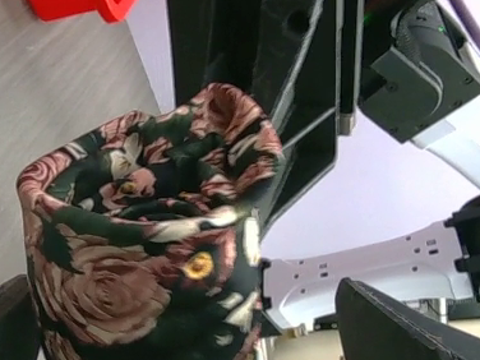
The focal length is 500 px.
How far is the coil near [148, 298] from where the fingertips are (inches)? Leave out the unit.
1.9

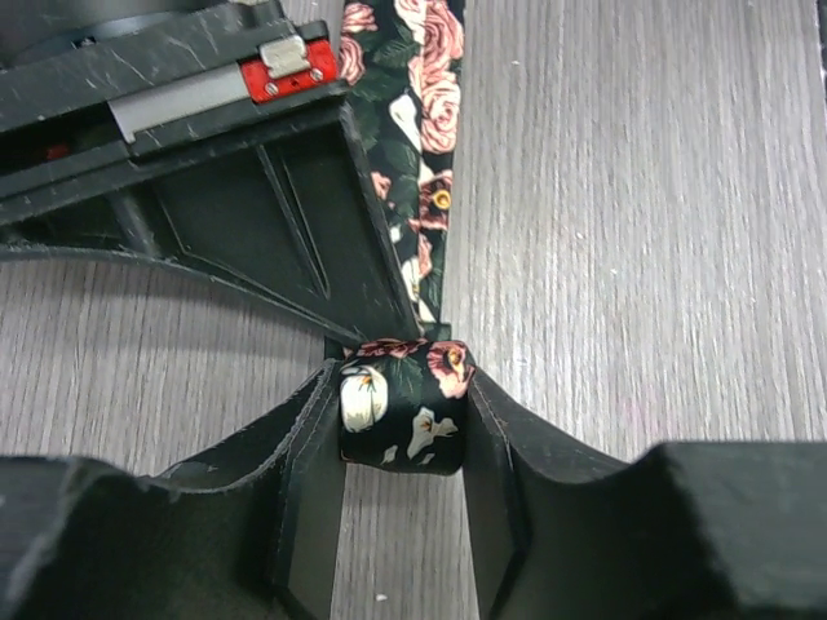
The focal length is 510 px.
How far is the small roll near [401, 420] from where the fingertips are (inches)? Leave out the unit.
1.0

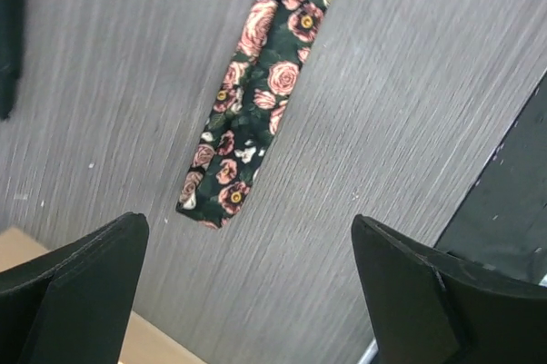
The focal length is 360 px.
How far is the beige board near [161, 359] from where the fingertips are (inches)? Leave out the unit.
8.8

